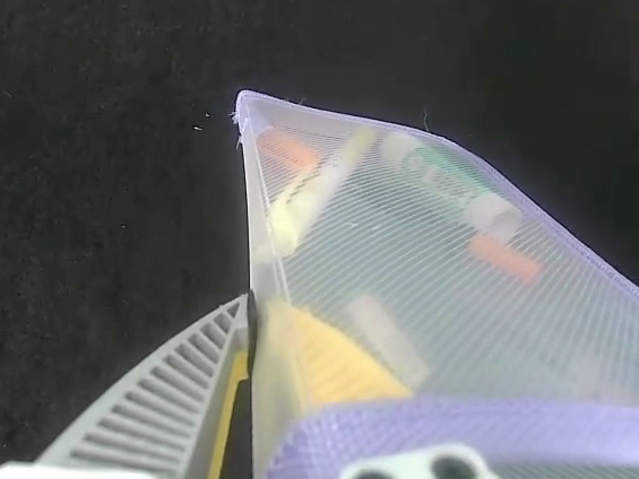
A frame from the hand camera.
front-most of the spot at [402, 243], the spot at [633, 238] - The spot at [402, 243].
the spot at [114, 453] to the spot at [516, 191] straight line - 24.8 cm.
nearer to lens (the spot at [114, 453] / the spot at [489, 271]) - The spot at [114, 453].
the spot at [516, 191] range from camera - 27.8 cm.
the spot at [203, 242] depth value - 26.3 cm.
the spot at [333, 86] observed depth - 26.4 cm.
